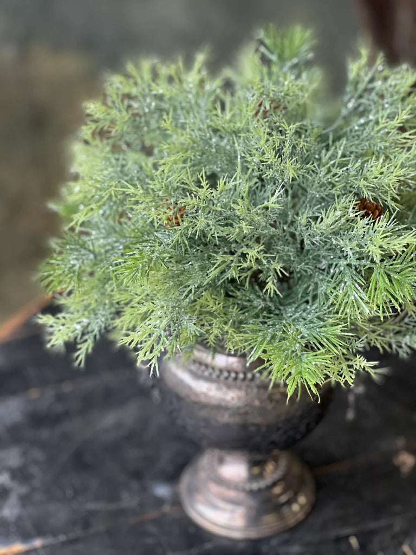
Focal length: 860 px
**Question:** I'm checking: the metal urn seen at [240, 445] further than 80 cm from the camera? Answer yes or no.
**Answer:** No

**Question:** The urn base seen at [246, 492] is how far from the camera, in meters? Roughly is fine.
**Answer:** Approx. 0.68 m

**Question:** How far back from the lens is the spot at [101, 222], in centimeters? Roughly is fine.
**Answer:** Approx. 59 cm

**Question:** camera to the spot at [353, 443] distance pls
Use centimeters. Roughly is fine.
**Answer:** Approx. 73 cm

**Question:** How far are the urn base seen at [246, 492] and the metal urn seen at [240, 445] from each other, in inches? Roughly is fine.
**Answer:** Approx. 3 in

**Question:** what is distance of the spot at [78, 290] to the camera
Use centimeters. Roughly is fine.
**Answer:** Approx. 57 cm

